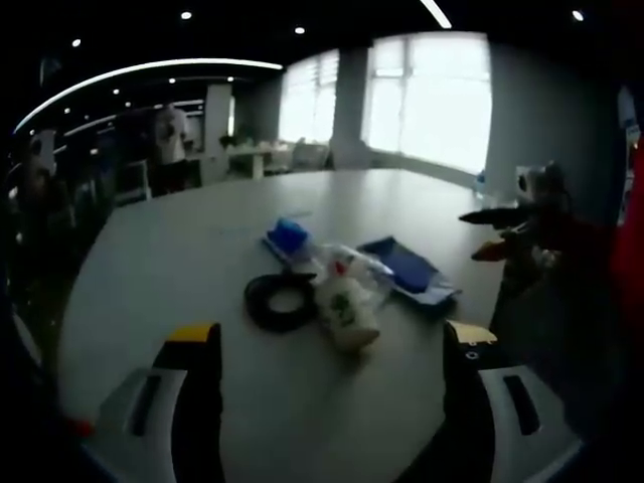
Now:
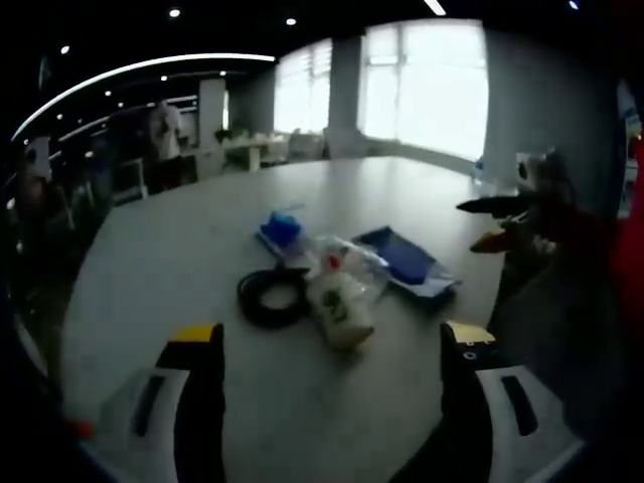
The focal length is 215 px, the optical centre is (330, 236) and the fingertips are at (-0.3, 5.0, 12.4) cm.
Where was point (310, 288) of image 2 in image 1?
[317, 292]
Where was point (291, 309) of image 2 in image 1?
[298, 312]
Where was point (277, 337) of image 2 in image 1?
[283, 340]
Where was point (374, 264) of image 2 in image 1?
[378, 272]
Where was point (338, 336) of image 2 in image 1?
[346, 338]
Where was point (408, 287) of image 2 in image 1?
[410, 295]
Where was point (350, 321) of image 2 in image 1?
[358, 324]
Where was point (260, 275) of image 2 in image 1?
[266, 279]
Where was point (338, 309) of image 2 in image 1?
[346, 313]
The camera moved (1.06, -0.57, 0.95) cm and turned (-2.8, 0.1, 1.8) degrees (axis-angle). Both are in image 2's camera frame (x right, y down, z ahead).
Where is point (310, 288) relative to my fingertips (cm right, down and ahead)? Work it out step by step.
Match in image 1: (317, 292)
Lens distortion: small
Without the rotation = (317, 292) rotated by (2.8, -0.1, -1.8) degrees = (318, 281)
Disparity in x = 318 - 310 = 8 px, too small to triangulate
Depth ≈ 26.3 cm
Right of the camera = (x - centre x) × depth / focal length = (310 - 330) × 26.3 / 215 = -2.4 cm
Down from the camera = (y - centre y) × depth / focal length = (288 - 236) × 26.3 / 215 = 6.4 cm
From the fingertips = (right, down, depth) - fingertips = (-2.4, 6.4, 26.3) - (-0.3, 5.0, 12.4) = (-2.1, 1.4, 13.9) cm
Would closing now pinch that exact spot? no
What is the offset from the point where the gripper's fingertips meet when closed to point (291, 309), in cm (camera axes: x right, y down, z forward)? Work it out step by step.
Match in image 1: (298, 312)
Lens distortion: small
Without the rotation = (298, 312) rotated by (2.8, -0.1, -1.8) degrees = (300, 301)
Disparity in x = 300 - 291 = 9 px, too small to triangulate
Depth ≈ 27.3 cm
Right of the camera ≈ -5.3 cm
Down from the camera ≈ 9.7 cm
From the fingertips = (right, down, depth) - fingertips = (-5.3, 9.7, 27.3) - (-0.3, 5.0, 12.4) = (-5.0, 4.7, 14.9) cm
Would closing now pinch that exact spot? no
